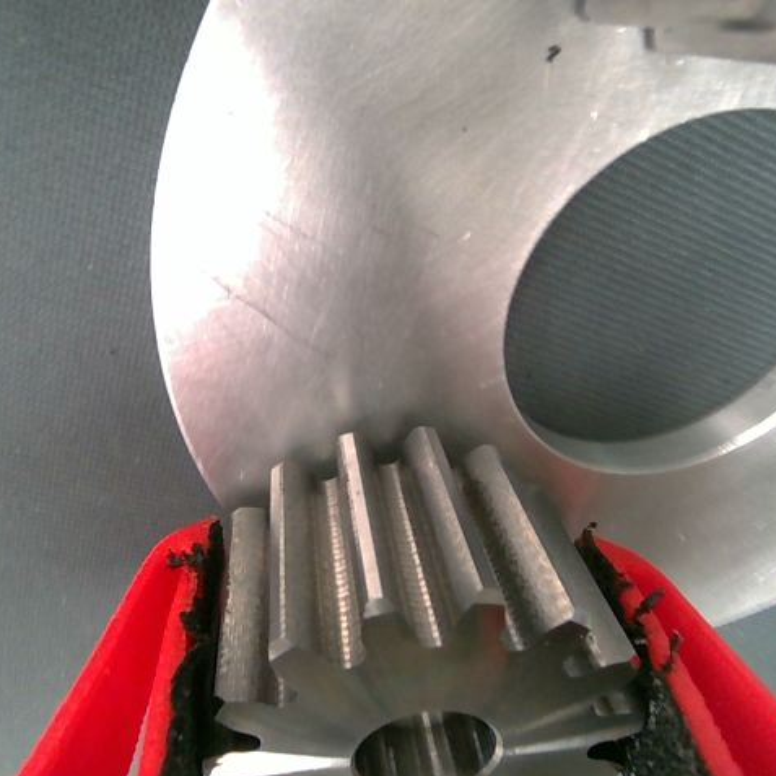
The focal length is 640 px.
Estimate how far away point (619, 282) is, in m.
0.085
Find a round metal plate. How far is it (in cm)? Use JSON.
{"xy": [371, 163], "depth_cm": 7.1}
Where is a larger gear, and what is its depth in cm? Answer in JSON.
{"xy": [418, 625], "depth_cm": 6.5}
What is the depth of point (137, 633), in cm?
7.2
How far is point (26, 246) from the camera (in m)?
0.074
